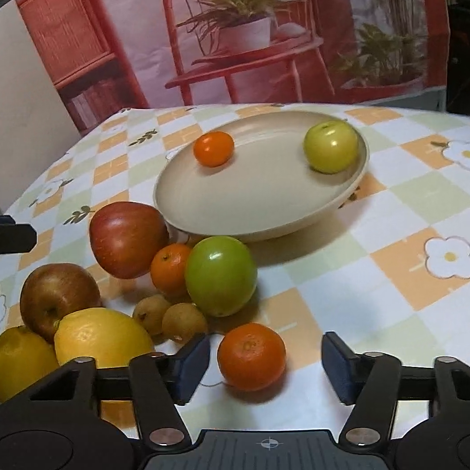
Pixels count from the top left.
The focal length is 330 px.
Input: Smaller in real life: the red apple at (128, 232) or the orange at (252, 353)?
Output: The orange
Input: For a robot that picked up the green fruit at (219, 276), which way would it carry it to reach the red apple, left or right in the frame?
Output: Left
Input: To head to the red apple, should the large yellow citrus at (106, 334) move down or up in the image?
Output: Up
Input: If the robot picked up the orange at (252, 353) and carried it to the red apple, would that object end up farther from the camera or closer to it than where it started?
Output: Farther
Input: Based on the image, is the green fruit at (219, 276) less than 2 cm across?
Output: No
